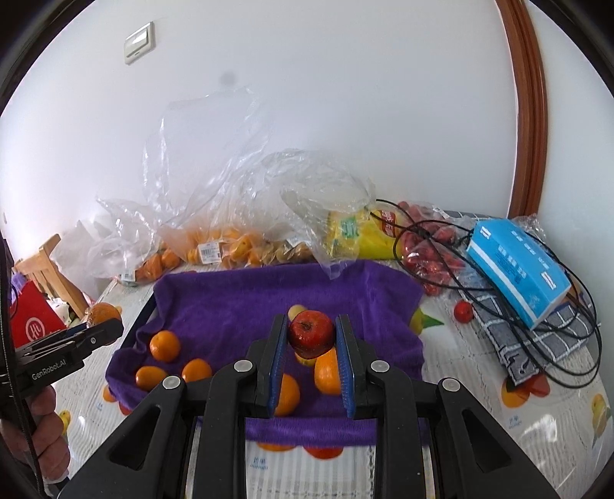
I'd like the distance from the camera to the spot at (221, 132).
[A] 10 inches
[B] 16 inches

[A] 10 inches

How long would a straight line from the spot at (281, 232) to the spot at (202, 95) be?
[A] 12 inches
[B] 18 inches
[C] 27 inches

[A] 12 inches

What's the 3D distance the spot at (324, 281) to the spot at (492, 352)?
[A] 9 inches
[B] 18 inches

[A] 9 inches

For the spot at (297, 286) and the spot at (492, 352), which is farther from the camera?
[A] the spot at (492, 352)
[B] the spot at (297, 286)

[B] the spot at (297, 286)

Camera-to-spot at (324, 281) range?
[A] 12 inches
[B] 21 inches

[A] 12 inches

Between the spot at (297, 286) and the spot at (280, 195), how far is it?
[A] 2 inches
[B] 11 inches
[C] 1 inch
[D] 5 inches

[D] 5 inches

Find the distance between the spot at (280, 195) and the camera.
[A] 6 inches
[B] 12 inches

[B] 12 inches

